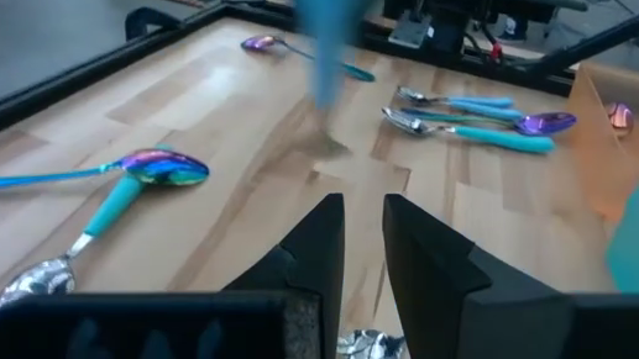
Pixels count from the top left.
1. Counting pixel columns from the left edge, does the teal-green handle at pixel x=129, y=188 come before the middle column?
yes
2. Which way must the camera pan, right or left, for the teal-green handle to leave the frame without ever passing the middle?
right
